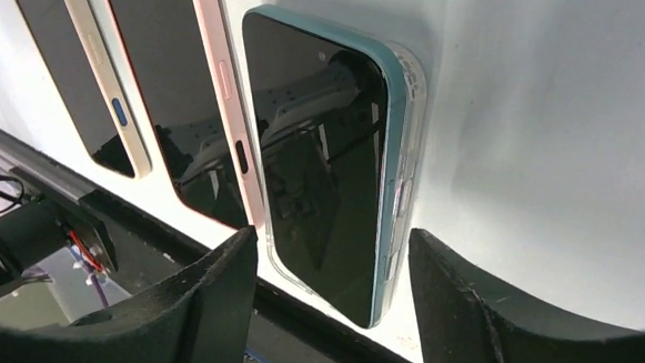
In this image, is the blue-edged phone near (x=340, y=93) less than 2 cm from the tips of the fingers? (Y/N)
=> N
